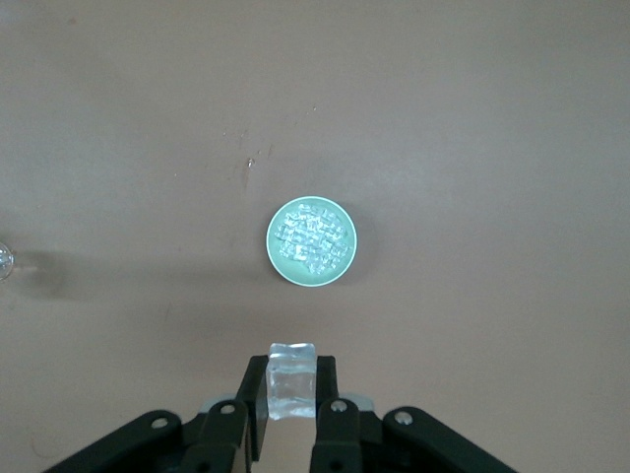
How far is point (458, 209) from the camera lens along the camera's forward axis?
0.611 metres

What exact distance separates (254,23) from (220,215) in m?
0.310

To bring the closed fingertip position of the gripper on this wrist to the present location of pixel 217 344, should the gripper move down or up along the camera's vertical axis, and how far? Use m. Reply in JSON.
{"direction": "down", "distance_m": 0.118}

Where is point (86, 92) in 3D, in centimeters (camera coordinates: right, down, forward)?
(-37.6, -23.7, 61.4)

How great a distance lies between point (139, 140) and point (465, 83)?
53.1 cm

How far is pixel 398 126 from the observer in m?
0.605

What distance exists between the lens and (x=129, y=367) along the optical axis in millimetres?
643

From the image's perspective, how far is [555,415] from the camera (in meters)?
0.631

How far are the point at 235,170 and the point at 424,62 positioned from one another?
13.61 inches

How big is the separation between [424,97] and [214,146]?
0.345 metres

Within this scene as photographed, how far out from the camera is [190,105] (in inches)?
24.06

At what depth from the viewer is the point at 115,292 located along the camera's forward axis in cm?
63.5

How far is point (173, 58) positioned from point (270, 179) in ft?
0.813

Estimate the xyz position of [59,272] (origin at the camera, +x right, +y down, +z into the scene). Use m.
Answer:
(-0.433, 0.058, 0.635)

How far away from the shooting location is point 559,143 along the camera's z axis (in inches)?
23.62

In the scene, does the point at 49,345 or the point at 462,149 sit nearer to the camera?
the point at 462,149

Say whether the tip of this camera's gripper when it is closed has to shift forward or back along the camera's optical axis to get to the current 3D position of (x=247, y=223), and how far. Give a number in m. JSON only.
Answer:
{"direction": "forward", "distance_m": 0.458}

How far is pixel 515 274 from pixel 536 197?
128mm

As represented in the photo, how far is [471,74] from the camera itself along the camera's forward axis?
1.957 ft

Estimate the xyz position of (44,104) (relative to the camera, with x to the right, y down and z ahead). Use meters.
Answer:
(-0.445, -0.218, 0.617)

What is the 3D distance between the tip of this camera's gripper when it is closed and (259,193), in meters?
0.480

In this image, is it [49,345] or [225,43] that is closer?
[225,43]

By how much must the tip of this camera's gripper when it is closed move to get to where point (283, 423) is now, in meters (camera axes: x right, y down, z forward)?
(-0.047, 0.254, 0.479)

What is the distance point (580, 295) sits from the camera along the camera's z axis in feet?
2.019
